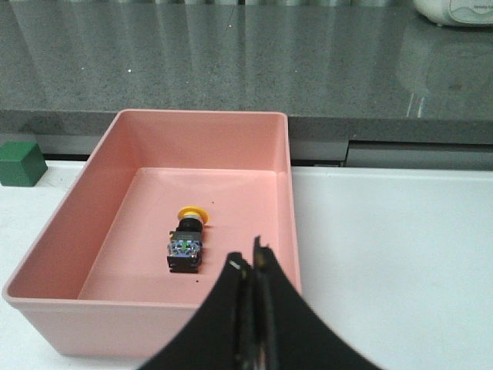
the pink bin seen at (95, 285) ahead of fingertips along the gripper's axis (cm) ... 26
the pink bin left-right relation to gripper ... left
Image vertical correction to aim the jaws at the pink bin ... down
